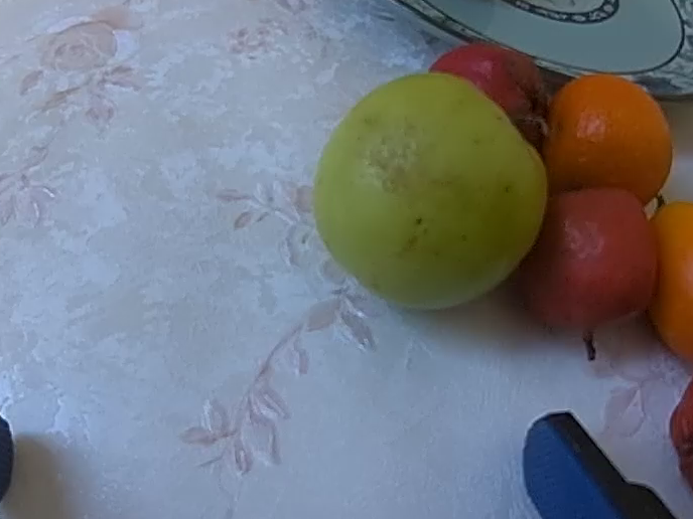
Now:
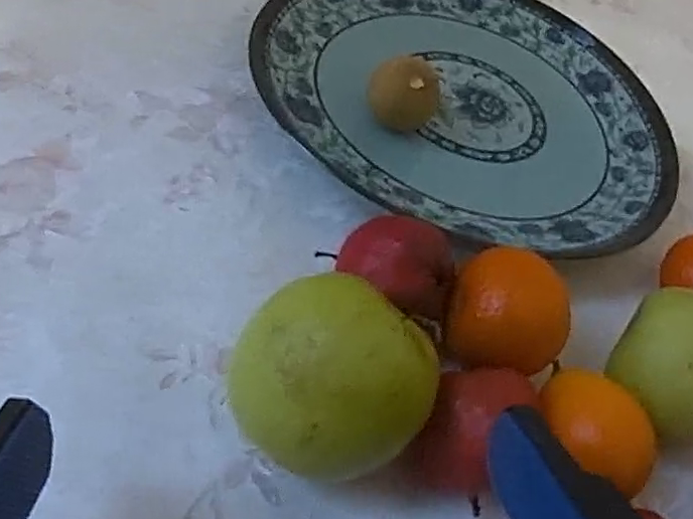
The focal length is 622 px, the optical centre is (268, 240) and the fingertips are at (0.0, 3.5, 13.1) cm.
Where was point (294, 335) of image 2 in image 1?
[389, 126]
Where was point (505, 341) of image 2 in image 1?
[609, 164]
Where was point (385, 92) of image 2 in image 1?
out of view
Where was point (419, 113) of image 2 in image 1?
out of view
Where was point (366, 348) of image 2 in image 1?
[472, 134]
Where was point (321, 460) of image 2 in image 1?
[424, 275]
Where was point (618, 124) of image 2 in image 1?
out of view
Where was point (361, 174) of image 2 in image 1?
[437, 21]
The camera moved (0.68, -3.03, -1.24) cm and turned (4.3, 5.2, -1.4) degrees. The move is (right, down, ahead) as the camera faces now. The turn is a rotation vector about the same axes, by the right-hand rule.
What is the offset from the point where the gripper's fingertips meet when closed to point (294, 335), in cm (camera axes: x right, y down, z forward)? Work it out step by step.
Same point in image 1: (389, 126)
Lens distortion: small
Corrected for the turn = (389, 126) rotated by (-4.3, -5.2, 1.4) degrees = (332, 177)
Shift in y = 177 − 335 = -158 px
Pixels from centre = 177 − 240 = -63 px
Depth = (focal length × move down − pixels from centre × move ahead) ÷ shift = (622 × (-3.03) − (-63) × (-1.24)) ÷ (-158) = (-1884.66 − 78.12) ÷ (-158) = -1962.78 ÷ (-158) = 12.4 cm
Right of the camera = (x − centre x) × depth ÷ focal length = (294 − 268) × 12.4 ÷ 622 = 0.5 cm
Down from the camera = (y − centre y) × depth ÷ focal length = (335 − 240) × 12.4 ÷ 622 = 1.9 cm
Offset = (right, down, depth) − fingertips = (0.5, 1.9, 12.4) − (0.0, 3.5, 13.1) = (0.5, -1.6, -0.7) cm
Between the fingers? maybe
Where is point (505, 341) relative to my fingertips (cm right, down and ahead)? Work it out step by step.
Same point in image 1: (609, 164)
Lens distortion: too large to triangulate
Depth by eye ≈ 14.2 cm
Right of the camera ≈ 5.8 cm
Down from the camera ≈ 2.5 cm
Offset = (right, down, depth) − fingertips = (5.8, 2.5, 14.2) − (0.0, 3.5, 13.1) = (5.8, -1.0, 1.1) cm
Between the fingers? no
